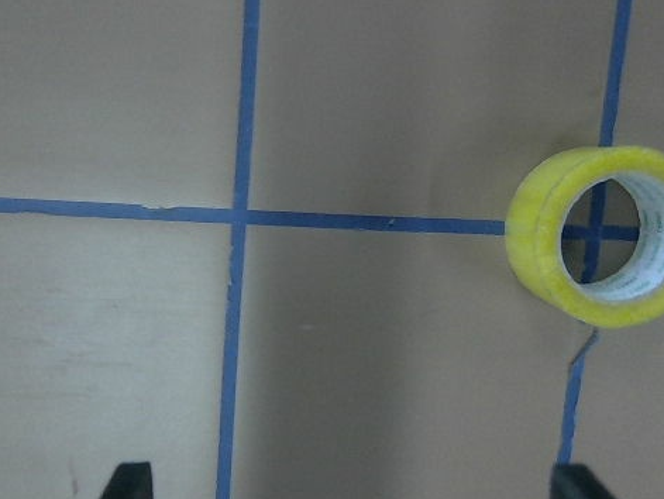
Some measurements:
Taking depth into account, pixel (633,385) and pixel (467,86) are 244 mm apart.
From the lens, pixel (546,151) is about 444 mm away.
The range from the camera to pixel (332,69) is 420 mm.
